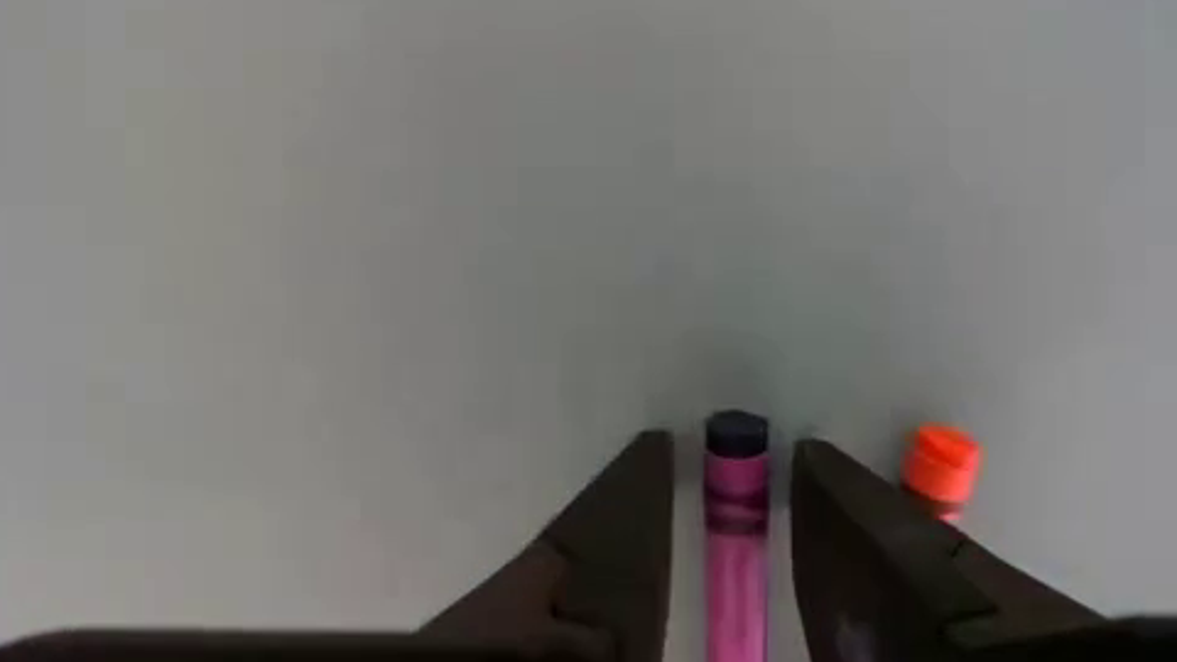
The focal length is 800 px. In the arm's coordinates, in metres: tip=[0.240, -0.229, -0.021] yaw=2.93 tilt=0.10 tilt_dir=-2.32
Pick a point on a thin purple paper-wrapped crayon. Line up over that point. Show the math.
Thin purple paper-wrapped crayon: at (736, 567)
Spot straight below the gripper: (722, 467)
Offset right in the image: about 0.001 m
Offset up in the image: about -0.008 m
Image right, in the arm's axes = (cos(yaw), sin(yaw)) = (cos(2.93), sin(2.93)) = (-0.978, 0.210)
Image up, in the arm's axes = (-sin(yaw), cos(yaw)) = (-0.210, -0.978)
Move = offset right * image right + offset up * image up = 0.001 * (-0.978, 0.210) + (-0.008) * (-0.210, -0.978) = (0.001, 0.008) m
Goal = tip + move = (0.240, -0.229) + (0.001, 0.008) = (0.241, -0.221) m
Length of the move = sqrt(0.001^2 + 0.008^2) = 0.008 m
Lined up already (within 0.02 m)? 0.008 < 0.02, so yes
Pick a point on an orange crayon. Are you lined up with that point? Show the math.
Orange crayon: at (928, 474)
Spot straight below the gripper: (722, 467)
Offset right in the image: about 0.024 m
Offset up in the image: about 0.004 m
Image right, in the arm's axes = (cos(yaw), sin(yaw)) = (cos(2.93), sin(2.93)) = (-0.978, 0.210)
Image up, in the arm's axes = (-sin(yaw), cos(yaw)) = (-0.210, -0.978)
Move = offset right * image right + offset up * image up = 0.024 * (-0.978, 0.210) + 0.004 * (-0.210, -0.978) = (-0.024, 0.001) m
Goal = tip + move = (0.240, -0.229) + (-0.024, 0.001) = (0.216, -0.228) m
Length of the move = sqrt((-0.024)^2 + 0.001^2) = 0.024 m
Lined up (within 0.02 m)? 0.024 >= 0.02, so no
